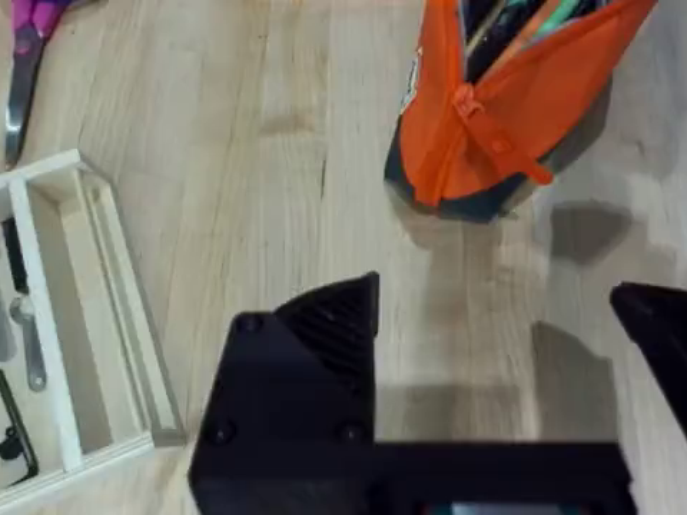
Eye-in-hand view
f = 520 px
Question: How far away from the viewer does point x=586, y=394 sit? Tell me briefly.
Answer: Maybe 0.287 metres.

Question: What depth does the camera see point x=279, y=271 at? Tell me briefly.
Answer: 0.331 metres.

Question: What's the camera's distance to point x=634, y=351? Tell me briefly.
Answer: That's 0.292 metres.

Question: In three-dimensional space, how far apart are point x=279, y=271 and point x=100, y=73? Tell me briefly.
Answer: I'd say 0.209 metres.

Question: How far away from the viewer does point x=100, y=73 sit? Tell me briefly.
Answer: The camera is 0.397 metres from point x=100, y=73.

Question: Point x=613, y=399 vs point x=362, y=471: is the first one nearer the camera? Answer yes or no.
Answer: No.

